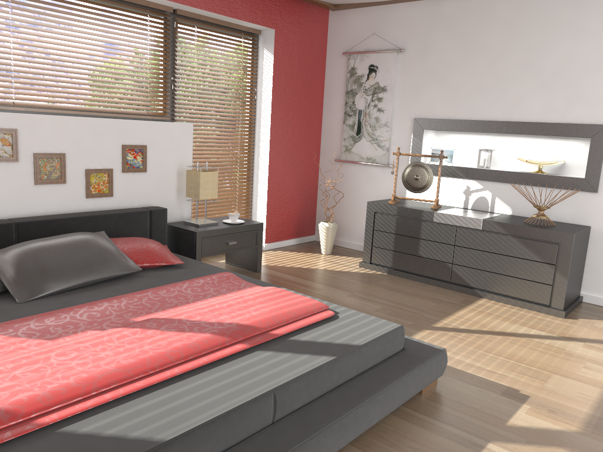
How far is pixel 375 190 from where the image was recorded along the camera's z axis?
5.24 metres

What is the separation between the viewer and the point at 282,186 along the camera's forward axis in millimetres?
5271

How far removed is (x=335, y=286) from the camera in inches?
163

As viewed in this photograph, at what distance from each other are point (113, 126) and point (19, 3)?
934mm

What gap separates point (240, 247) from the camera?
4195 millimetres

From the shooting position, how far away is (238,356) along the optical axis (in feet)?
6.74

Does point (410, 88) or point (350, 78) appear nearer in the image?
point (410, 88)

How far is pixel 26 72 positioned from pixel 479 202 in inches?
144

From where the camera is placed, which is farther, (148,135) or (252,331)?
(148,135)

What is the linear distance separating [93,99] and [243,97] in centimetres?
149

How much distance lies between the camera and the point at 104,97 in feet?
12.9

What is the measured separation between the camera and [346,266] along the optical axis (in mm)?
4749

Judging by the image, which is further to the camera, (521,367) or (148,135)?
(148,135)

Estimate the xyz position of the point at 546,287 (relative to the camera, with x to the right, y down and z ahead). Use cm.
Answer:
(176, 44, 376)

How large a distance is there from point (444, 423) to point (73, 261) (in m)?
2.00

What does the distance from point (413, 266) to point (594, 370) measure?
176 cm

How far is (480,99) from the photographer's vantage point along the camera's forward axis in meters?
4.48

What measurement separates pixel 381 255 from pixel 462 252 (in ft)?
2.46

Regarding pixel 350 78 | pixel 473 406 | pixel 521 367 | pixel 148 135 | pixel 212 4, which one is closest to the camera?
pixel 473 406

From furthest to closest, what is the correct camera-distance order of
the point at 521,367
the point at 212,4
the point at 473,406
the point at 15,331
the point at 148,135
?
the point at 212,4 > the point at 148,135 > the point at 521,367 > the point at 473,406 > the point at 15,331

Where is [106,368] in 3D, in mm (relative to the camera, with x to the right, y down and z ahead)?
(-664, 485, 1781)

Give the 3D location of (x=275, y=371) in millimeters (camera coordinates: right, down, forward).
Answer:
(-96, 542, 1949)

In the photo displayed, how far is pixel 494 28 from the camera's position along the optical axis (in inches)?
171
